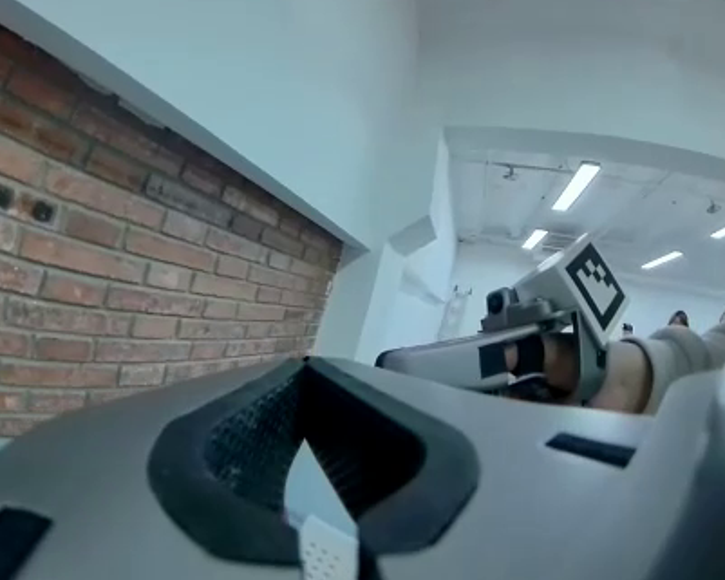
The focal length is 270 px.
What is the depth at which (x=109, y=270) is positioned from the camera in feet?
1.22

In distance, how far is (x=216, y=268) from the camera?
61.7 cm

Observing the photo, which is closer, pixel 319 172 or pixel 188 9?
pixel 188 9

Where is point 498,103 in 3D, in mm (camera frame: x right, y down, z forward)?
(747, -903, 1167)

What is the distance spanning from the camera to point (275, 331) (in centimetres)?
93.7

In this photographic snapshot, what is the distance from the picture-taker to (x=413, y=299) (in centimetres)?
333.1

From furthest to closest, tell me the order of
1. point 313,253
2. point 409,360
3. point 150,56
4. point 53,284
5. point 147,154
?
point 313,253 → point 147,154 → point 53,284 → point 150,56 → point 409,360

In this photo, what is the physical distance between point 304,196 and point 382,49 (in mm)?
843

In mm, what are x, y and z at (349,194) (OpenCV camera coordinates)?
(-37, -326, 896)

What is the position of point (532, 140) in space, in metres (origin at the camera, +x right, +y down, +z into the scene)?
(0.910, -0.709, 1.200)

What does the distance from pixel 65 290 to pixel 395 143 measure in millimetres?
1330

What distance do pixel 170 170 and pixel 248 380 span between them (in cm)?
54.8

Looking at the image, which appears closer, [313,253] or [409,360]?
[409,360]

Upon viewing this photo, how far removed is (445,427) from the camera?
0.228 feet

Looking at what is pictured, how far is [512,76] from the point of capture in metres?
1.13

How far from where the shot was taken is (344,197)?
864 millimetres

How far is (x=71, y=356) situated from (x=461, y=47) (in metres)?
2.14

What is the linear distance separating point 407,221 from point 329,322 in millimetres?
561

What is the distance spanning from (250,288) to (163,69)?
0.61m

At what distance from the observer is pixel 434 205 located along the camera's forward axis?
47.47 inches

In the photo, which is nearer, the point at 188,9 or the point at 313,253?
the point at 188,9

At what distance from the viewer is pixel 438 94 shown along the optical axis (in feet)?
4.16

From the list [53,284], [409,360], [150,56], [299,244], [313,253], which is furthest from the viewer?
[313,253]
